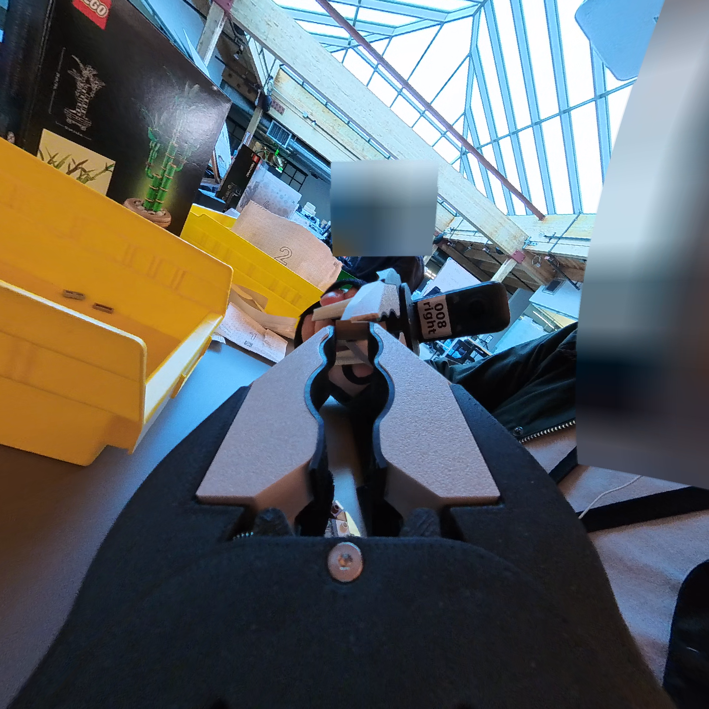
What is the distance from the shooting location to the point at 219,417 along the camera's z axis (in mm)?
84

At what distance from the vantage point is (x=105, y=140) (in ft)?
1.086

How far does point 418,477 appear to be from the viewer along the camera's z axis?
0.220 feet

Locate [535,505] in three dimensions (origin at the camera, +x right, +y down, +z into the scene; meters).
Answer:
(0.038, 0.031, 0.062)

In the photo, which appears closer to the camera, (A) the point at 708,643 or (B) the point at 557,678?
(B) the point at 557,678

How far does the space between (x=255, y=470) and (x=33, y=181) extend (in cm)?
37.4

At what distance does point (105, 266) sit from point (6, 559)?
0.866ft

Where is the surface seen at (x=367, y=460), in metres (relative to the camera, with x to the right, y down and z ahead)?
(0.015, 0.119, 0.333)

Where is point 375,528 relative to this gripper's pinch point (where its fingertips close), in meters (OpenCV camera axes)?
(0.020, 0.170, 0.112)

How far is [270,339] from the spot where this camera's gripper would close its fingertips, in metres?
0.337

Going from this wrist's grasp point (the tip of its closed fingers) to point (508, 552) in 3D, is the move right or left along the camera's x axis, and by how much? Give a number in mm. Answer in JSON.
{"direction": "right", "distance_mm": 29}

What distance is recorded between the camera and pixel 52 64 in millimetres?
271

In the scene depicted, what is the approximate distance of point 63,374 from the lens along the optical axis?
0.145 metres

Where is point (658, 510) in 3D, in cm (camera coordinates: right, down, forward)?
(22.3, 11.5, 21.8)

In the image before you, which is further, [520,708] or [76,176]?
[76,176]

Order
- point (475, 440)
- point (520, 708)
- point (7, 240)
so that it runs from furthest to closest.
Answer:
point (7, 240)
point (475, 440)
point (520, 708)

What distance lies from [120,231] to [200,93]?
0.763ft

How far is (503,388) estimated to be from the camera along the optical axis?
40.9 centimetres

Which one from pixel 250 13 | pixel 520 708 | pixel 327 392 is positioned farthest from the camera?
pixel 250 13

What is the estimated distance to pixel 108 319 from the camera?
0.972 ft

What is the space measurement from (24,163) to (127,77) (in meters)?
0.148

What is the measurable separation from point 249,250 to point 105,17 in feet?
0.896

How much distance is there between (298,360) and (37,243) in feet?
1.131

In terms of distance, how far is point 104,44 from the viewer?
0.289 m

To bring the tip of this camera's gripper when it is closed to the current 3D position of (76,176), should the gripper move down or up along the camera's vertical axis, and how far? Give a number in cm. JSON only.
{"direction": "up", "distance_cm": 18.3}

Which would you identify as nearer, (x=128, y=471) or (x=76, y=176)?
(x=128, y=471)

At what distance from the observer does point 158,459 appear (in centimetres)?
20.7
